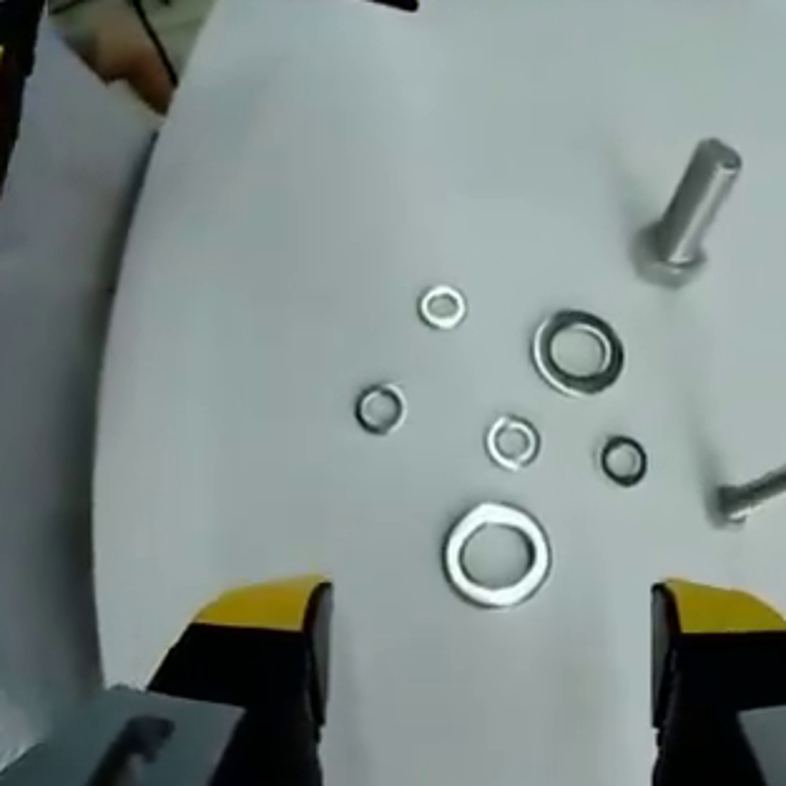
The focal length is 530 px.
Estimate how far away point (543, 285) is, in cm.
21.4
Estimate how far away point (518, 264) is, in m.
0.218
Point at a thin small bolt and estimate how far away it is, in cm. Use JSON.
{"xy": [737, 503], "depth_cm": 16.0}
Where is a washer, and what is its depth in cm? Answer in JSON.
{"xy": [485, 516], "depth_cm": 17.0}
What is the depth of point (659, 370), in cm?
19.8
